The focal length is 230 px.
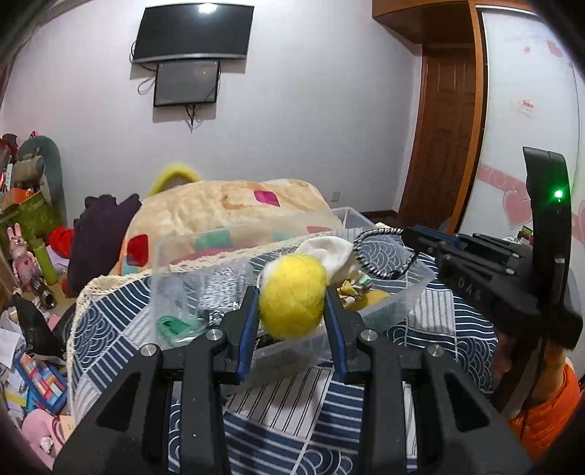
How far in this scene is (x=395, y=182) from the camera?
2.227m

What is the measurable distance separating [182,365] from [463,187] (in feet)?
4.856

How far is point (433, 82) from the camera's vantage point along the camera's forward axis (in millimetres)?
1511

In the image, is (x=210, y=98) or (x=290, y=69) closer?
(x=210, y=98)

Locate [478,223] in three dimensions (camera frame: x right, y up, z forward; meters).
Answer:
(1.094, 0.078, 0.994)

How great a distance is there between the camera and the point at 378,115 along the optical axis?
5.677 feet

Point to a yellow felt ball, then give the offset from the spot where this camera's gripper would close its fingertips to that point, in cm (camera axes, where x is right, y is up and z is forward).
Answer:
(292, 295), offset (0.0, 0.5, -2.0)

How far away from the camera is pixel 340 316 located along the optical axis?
0.093 m

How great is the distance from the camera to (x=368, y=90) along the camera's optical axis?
1.568m

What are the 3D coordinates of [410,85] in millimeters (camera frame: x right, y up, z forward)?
(1211, 1557, 1703)

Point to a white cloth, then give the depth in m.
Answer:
(329, 250), 0.217 m

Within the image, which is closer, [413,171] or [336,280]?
[336,280]

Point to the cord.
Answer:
[369,251]

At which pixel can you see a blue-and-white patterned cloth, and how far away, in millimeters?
(438, 329), 215 millimeters

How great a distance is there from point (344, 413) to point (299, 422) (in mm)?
39

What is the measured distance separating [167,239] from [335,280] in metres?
0.181

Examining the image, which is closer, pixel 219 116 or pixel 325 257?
pixel 325 257

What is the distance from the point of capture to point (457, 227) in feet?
3.738

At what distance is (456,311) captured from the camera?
9.02 inches

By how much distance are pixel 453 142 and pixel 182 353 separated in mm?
2245

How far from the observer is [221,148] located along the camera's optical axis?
1361 millimetres

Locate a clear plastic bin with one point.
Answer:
(413, 288)

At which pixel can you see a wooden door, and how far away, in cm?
(442, 145), 162.5 cm
